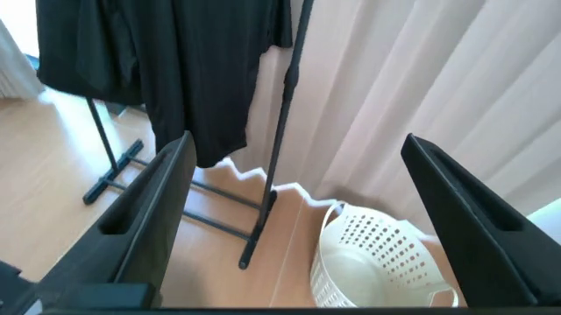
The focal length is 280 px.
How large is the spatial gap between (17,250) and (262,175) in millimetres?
1051

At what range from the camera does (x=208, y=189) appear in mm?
1378

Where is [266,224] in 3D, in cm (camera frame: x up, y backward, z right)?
(-31.8, -129.7, -5.6)

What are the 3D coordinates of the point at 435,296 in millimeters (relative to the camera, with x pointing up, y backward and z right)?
(-525, -1036, 581)

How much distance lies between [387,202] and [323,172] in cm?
36.8

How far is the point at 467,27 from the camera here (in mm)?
718

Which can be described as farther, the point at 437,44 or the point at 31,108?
the point at 31,108

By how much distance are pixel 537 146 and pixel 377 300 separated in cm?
80.5

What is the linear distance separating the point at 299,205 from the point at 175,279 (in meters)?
0.628

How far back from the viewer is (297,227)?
1308mm

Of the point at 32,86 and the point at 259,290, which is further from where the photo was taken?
the point at 32,86

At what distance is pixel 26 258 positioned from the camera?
1.069 meters

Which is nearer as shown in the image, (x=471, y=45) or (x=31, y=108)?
(x=471, y=45)

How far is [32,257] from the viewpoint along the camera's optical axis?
1.075 meters

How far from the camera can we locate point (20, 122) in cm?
149.7

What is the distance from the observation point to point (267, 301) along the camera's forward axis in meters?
1.086

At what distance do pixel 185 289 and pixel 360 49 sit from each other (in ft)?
3.416

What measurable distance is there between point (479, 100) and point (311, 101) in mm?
537

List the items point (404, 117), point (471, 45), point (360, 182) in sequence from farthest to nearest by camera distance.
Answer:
point (360, 182)
point (404, 117)
point (471, 45)

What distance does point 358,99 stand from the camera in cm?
98.9

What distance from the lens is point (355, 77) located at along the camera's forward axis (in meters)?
0.929

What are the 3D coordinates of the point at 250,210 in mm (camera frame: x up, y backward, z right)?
(-265, -1359, -134)

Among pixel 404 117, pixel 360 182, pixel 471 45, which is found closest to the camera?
pixel 471 45
